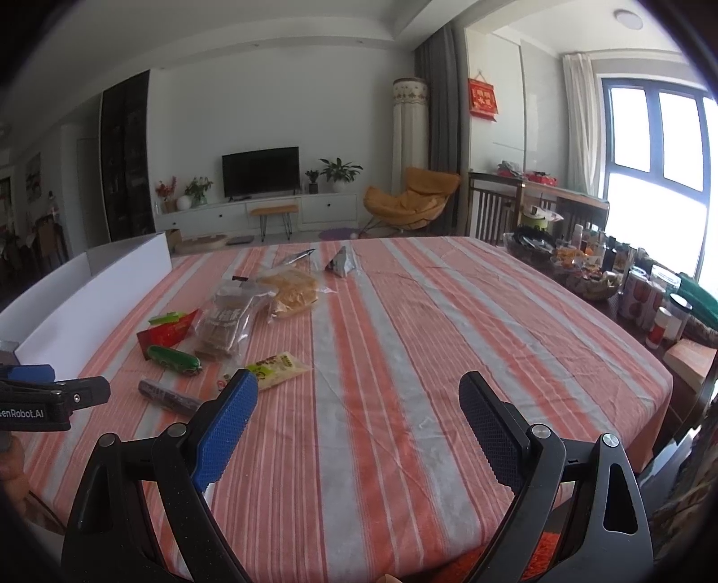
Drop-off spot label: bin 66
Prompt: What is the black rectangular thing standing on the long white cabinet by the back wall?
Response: A television

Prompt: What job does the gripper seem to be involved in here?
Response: It seems to be handling or sorting the small items and packages laid out on the table.

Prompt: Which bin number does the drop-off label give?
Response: The label gives bin 66.

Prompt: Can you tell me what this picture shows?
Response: A gripper's two jaws reach over a table with a striped cloth, with assorted packages on it and a bright living room behind.

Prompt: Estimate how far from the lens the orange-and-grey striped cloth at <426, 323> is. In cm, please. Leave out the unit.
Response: 37.7

